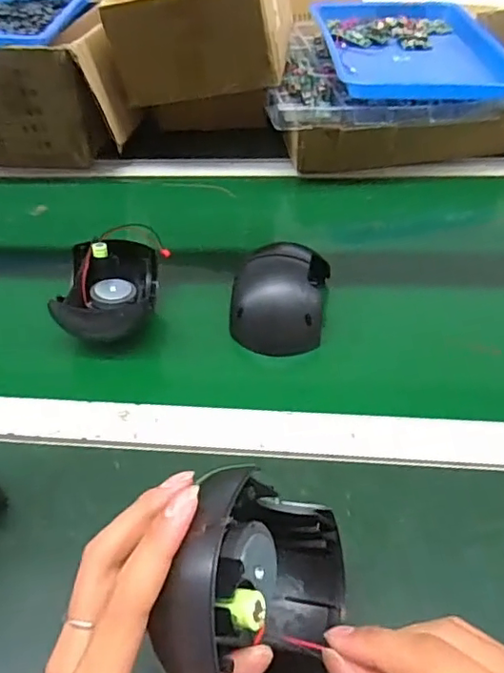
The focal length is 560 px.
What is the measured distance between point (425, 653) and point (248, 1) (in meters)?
0.70

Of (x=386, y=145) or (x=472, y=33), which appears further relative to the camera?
(x=472, y=33)

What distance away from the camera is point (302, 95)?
2.530 ft

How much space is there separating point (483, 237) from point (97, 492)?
700 mm

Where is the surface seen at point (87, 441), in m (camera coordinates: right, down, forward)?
(-0.138, 0.088, 0.467)

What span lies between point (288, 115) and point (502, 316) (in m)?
0.48

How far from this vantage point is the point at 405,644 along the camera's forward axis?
0.807 ft

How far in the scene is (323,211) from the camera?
0.85m

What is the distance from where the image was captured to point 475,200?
83.6 centimetres

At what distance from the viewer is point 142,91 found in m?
0.77

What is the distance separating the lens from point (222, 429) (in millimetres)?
475

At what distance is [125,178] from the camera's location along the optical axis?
829mm

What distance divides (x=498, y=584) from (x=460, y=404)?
0.64 m

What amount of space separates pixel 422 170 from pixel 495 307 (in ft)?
0.88

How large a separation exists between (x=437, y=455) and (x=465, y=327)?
1.808 ft

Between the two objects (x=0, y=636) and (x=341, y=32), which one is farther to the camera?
(x=341, y=32)

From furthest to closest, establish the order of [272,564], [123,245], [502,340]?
1. [502,340]
2. [123,245]
3. [272,564]

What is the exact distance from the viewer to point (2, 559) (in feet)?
1.33

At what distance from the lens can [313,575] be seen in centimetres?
33.7

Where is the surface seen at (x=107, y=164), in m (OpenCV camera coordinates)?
(-0.217, -0.258, 0.809)

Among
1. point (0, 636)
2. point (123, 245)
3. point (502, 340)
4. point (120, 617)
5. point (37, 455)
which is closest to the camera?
point (120, 617)

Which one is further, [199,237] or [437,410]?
[437,410]

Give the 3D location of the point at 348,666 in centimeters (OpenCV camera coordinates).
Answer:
(4.2, 14.5, 25.9)
